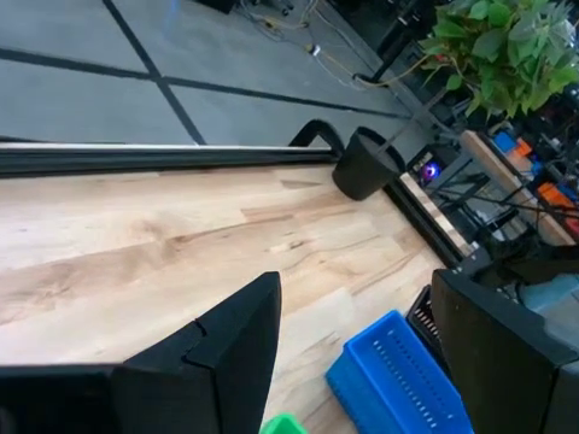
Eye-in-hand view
**Based on this wrist cam shot, is the blue basket @ (386, 347) left of where the TCP is now?
a. Yes b. No**
b

**How far back from the lens is the blue basket @ (386, 347)?
a. 670 millimeters b. 477 millimeters**
b

**In the tool frame, what's the up-or-down component of the offset to the blue basket @ (386, 347) from the tool axis?
a. 254 millimeters up b. 254 millimeters down**
b

